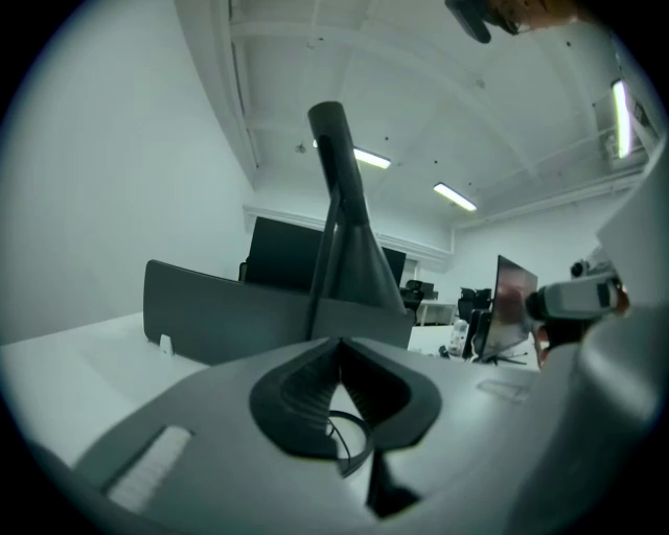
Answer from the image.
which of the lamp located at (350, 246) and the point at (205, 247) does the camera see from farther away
For the lamp located at (350, 246) versus the point at (205, 247), the deeper object is the point at (205, 247).

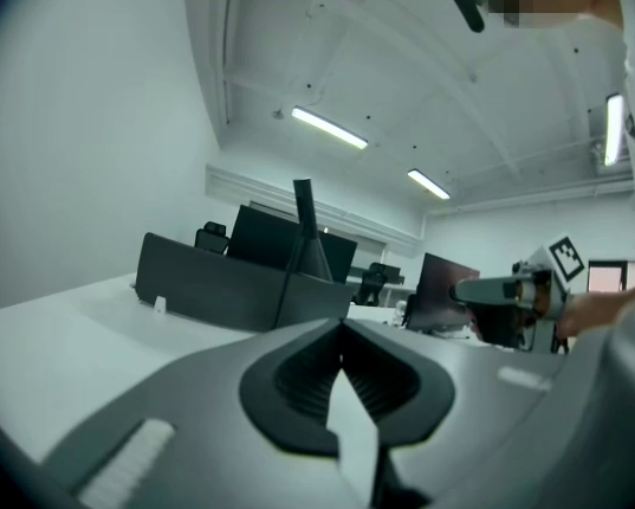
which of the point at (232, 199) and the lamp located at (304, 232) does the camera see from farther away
For the point at (232, 199) versus the lamp located at (304, 232), the deeper object is the point at (232, 199).

